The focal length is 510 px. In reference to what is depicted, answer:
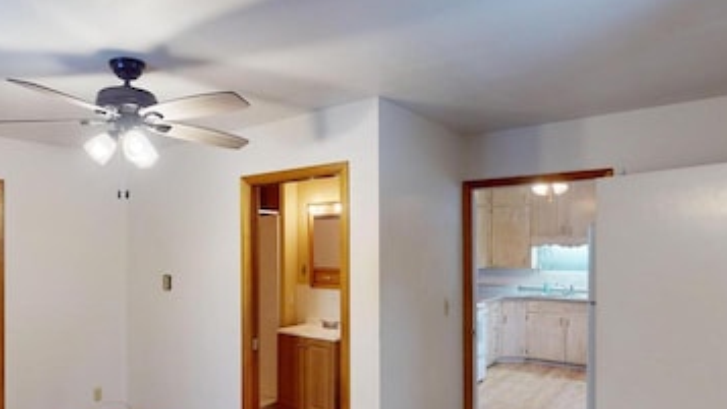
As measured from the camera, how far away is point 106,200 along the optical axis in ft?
13.0

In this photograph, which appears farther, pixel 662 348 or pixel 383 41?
pixel 662 348

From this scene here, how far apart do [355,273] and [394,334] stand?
414mm

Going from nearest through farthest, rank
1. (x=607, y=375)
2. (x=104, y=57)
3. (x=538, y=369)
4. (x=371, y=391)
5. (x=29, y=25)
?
(x=29, y=25)
(x=104, y=57)
(x=371, y=391)
(x=607, y=375)
(x=538, y=369)

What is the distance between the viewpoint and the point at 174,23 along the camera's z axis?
5.88 ft

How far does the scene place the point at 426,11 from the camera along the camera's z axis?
75.9 inches

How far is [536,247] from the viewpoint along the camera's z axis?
698 cm

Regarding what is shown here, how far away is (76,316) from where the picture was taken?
363 centimetres

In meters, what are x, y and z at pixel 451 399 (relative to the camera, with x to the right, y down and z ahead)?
(0.57, 1.39, 3.72)

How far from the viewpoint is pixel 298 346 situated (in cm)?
423

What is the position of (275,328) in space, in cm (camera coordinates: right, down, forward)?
(-82, 114, 452)

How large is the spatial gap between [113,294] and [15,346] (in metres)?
0.88

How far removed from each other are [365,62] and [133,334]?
10.0 feet

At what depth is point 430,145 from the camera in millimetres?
3523

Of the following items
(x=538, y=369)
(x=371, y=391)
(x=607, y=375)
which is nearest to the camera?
(x=371, y=391)

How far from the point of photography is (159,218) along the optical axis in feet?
12.6

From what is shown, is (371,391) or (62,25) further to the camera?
(371,391)

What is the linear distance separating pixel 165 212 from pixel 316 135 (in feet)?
5.01

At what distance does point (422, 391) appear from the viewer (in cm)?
329

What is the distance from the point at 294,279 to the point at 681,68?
308 centimetres

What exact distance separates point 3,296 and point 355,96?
2810 millimetres

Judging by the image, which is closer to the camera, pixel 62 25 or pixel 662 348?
pixel 62 25

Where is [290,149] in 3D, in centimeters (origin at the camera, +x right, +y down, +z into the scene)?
(-49, -34, 322)
